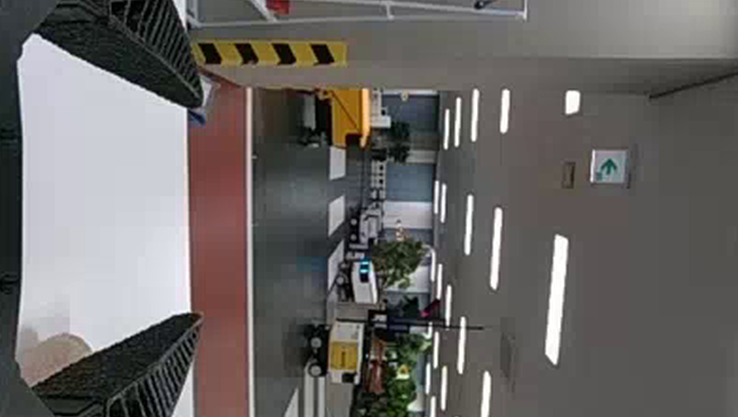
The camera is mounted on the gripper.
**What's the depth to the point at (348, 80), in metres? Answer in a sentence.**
Seen from the camera, the point at (348, 80) lies at a depth of 2.431 metres.

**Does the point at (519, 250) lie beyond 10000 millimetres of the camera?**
No.

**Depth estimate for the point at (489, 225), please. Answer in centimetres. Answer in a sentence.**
The point at (489, 225) appears at a camera distance of 700.0 centimetres.

